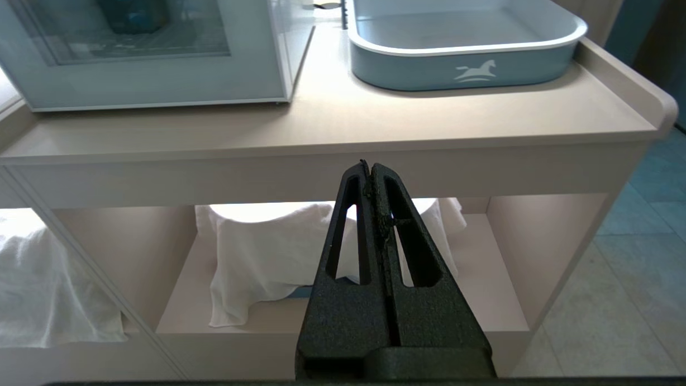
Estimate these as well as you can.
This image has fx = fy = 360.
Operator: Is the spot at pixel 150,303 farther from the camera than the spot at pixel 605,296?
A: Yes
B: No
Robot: B: No
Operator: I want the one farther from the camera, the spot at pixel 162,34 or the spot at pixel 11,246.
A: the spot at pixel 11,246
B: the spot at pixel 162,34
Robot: A: the spot at pixel 11,246
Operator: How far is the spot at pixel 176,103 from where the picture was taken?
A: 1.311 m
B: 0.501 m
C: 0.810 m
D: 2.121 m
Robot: B: 0.501 m
